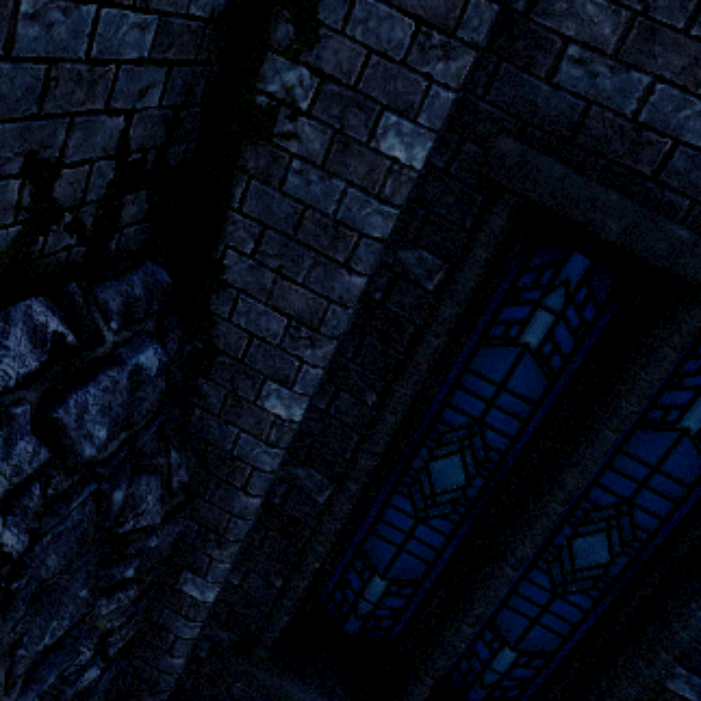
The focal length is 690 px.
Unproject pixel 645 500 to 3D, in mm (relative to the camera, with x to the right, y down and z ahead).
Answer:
(1746, 880, 4039)

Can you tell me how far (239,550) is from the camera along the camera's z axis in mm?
4391

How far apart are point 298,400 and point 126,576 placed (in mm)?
1370

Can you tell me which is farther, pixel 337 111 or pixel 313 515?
pixel 313 515

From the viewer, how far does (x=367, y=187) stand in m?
3.16

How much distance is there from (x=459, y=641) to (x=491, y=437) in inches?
49.0

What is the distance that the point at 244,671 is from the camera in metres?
4.74

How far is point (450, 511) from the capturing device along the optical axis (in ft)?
14.5

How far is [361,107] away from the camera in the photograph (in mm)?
3040

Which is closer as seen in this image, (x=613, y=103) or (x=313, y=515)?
(x=613, y=103)

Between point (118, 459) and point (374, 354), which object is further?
point (374, 354)

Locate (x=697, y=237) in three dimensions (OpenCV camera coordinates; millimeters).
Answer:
(1537, -500, 3007)

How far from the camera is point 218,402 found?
381cm

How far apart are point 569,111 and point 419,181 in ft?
2.46

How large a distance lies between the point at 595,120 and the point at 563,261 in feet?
2.71

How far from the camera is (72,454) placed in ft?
9.59

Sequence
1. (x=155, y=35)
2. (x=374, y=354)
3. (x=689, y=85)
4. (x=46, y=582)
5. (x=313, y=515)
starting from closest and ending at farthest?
(x=155, y=35) → (x=689, y=85) → (x=46, y=582) → (x=374, y=354) → (x=313, y=515)

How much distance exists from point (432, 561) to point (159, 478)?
1.92 m

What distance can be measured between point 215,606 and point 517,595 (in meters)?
2.03

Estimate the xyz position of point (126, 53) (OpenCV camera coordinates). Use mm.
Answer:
(-814, -1091, 2566)

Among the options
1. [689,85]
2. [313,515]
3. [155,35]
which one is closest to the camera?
[155,35]

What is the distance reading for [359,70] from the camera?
299 centimetres

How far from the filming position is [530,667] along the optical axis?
4710 mm
